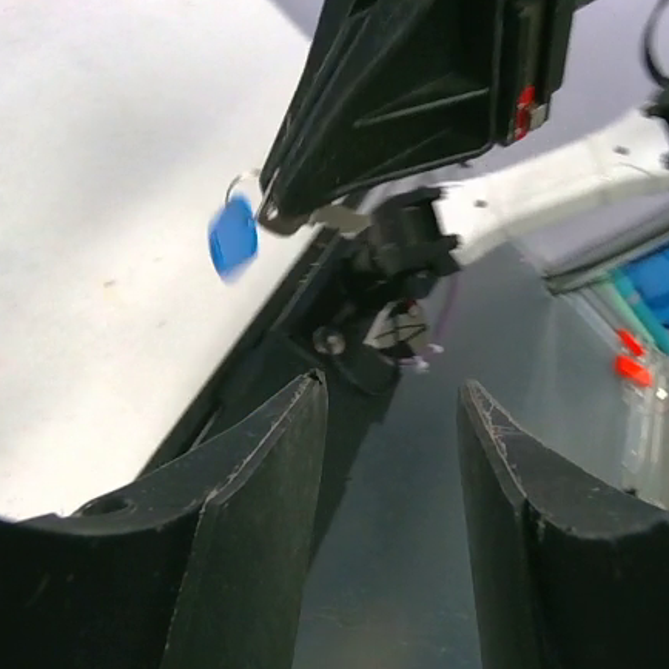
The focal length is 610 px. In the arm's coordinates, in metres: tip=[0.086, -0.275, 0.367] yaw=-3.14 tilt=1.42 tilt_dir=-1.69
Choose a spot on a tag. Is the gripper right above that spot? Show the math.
Tag: at (235, 238)
Going straight down, the gripper lands at: (58, 539)
Offset right in the picture: about -0.025 m (as if seen from straight overhead; perspective puts the point's pixel right of the landing spot)
Offset up in the picture: about 0.065 m
Picture right, in the arm's axes = (cos(yaw), sin(yaw)) = (cos(-3.14), sin(-3.14)) = (-1.000, -0.002)
Picture up, in the arm's axes = (-sin(yaw), cos(yaw)) = (0.002, -1.000)
Move = offset right * picture right + offset up * picture up = -0.025 * (-1.000, -0.002) + 0.065 * (0.002, -1.000) = (0.025, -0.065) m
Target = tip + move = (0.086, -0.275) + (0.025, -0.065) = (0.111, -0.340) m
Length of the move = sqrt(0.025^2 + (-0.065)^2) = 0.070 m
Lined up (within 0.02 m)? 0.070 >= 0.02, so no
